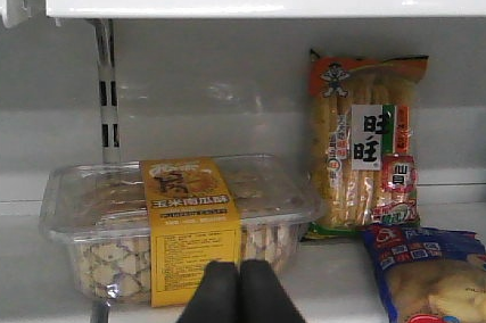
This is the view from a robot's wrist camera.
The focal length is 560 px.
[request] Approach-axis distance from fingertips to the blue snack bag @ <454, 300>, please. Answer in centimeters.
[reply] approx. 27.7 cm
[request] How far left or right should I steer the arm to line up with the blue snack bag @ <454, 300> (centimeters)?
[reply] 17.3 cm to the right
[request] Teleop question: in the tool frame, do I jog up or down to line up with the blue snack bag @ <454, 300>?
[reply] down
